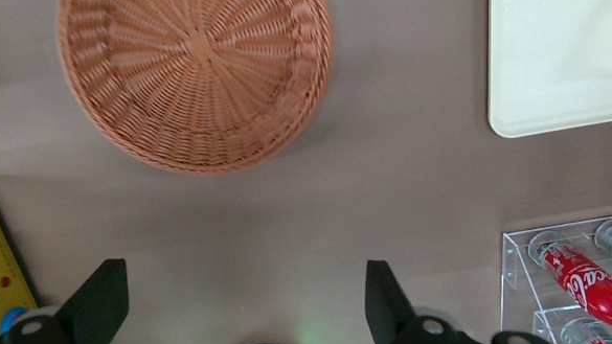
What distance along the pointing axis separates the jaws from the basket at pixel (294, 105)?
about 31.7 centimeters
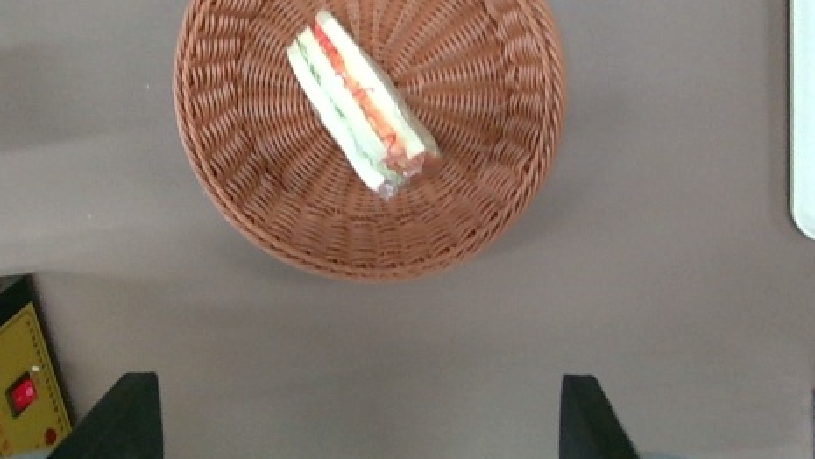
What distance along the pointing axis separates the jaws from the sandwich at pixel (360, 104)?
about 32.1 centimeters
